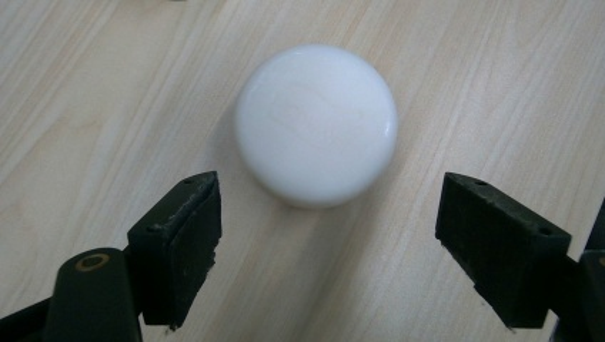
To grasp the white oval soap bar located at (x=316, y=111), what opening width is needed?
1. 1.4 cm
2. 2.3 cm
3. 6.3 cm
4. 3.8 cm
3
